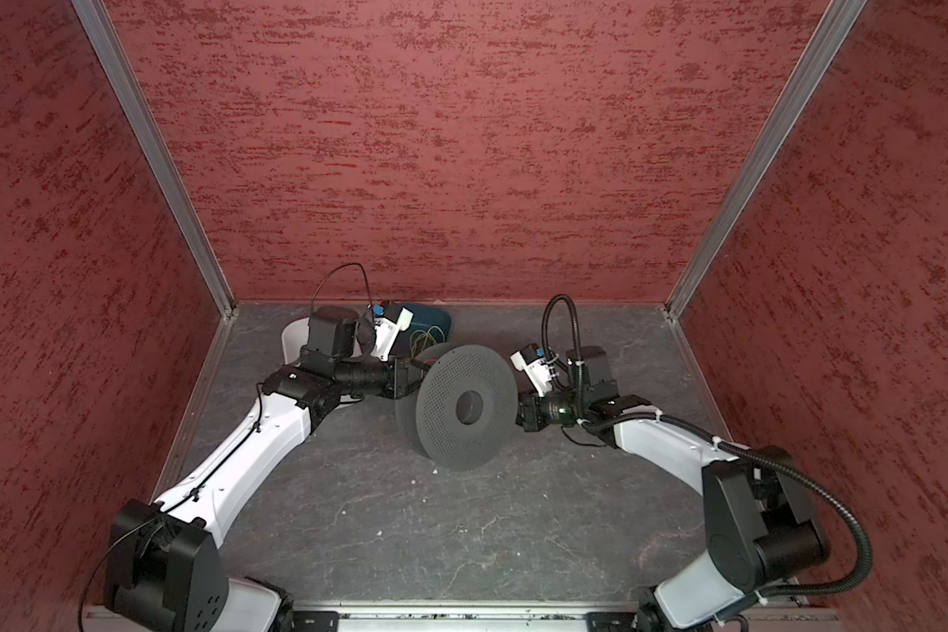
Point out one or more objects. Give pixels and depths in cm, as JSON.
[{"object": "red cable", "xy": [601, 498], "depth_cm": 91.6}]
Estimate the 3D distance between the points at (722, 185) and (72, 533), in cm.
137.4
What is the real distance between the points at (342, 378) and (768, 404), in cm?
83.3
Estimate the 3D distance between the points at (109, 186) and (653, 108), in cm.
99.5
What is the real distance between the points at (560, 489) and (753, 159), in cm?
76.0
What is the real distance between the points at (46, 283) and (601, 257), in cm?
109.0
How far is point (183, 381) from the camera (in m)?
1.078
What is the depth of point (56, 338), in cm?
70.6
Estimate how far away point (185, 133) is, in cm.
92.9
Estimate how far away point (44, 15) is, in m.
0.687
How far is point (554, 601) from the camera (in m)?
0.806
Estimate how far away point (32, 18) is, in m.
0.664
